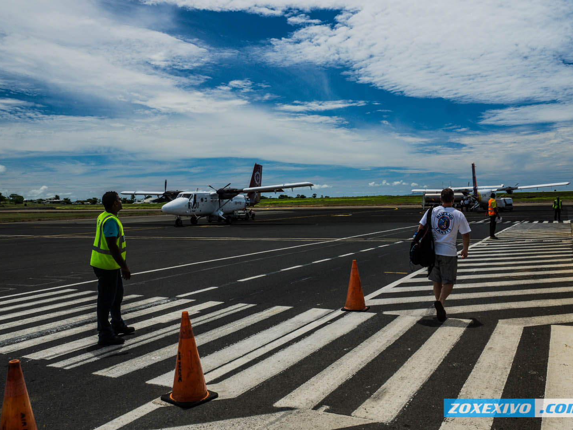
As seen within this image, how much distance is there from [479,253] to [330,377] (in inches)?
465

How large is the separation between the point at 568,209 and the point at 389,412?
61021mm

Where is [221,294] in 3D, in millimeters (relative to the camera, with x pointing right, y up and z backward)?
(-1307, -1613, -9004)

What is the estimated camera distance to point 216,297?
8.74 m

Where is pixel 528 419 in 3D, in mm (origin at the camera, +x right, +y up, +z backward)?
(2047, -1732, -3816)

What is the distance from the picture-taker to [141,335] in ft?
20.9

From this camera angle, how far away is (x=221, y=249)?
59.1 ft

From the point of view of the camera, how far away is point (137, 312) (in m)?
7.73

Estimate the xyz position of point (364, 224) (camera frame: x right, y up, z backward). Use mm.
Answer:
(5730, -723, -32873)

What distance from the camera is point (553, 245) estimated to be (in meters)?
16.5

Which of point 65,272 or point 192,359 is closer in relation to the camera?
point 192,359

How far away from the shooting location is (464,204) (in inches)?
2434

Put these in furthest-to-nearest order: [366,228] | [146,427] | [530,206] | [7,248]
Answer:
[530,206]
[366,228]
[7,248]
[146,427]

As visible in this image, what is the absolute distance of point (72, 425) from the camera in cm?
376

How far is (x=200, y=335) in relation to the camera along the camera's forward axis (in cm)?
626

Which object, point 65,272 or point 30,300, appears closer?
point 30,300

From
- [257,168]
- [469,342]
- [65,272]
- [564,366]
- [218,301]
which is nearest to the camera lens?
[564,366]

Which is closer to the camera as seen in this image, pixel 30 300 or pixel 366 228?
pixel 30 300

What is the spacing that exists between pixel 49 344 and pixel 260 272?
6326 mm

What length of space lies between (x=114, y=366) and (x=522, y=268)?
10370 mm

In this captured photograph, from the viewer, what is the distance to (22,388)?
331 cm

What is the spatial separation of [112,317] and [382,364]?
12.8 feet

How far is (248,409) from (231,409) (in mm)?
152
